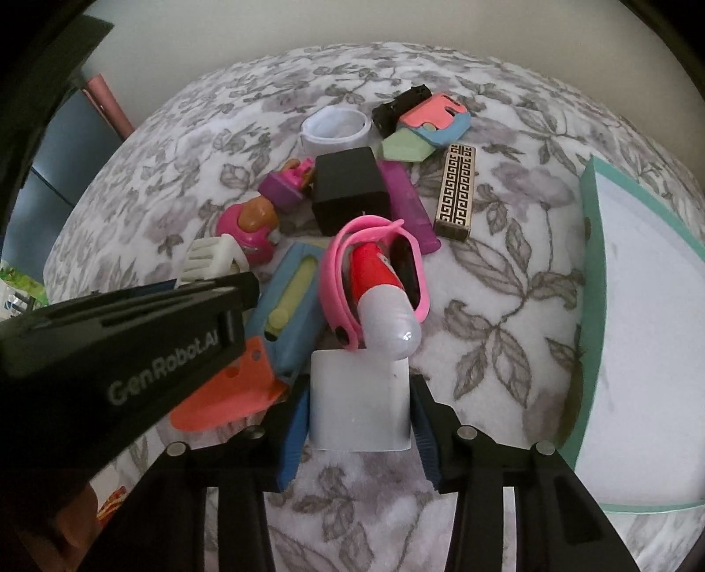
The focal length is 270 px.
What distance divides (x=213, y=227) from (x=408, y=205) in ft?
0.481

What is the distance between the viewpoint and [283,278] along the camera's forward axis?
0.454 feet

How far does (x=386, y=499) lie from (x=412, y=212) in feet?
0.509

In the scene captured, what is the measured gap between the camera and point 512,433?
0.109m

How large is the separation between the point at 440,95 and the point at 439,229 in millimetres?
143

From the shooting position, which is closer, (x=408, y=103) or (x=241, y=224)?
(x=241, y=224)

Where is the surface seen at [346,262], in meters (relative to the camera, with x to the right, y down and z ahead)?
(-0.005, -0.020, 0.113)

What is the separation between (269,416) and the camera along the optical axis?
3.32 inches

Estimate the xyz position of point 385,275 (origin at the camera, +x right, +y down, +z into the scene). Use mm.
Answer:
(11, -13, 103)

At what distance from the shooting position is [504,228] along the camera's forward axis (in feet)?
0.487

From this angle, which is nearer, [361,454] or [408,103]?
[361,454]

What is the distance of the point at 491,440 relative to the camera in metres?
0.068

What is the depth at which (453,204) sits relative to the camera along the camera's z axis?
14.1cm

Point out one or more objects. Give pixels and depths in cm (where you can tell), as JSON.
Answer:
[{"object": "patterned bar", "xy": [456, 191], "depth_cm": 14.5}, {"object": "pink wristband", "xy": [334, 284], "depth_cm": 10.2}, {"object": "frosted white block", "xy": [359, 403], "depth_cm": 10.0}, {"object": "purple bar", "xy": [407, 206], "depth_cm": 15.1}, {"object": "teal-rimmed white tray", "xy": [591, 229]}, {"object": "black box", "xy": [350, 191], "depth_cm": 13.6}]

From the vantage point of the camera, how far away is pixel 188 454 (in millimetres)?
61

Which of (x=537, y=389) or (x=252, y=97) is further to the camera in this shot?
(x=252, y=97)

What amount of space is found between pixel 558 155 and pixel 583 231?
0.290 ft

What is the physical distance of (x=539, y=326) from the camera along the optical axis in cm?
12.5
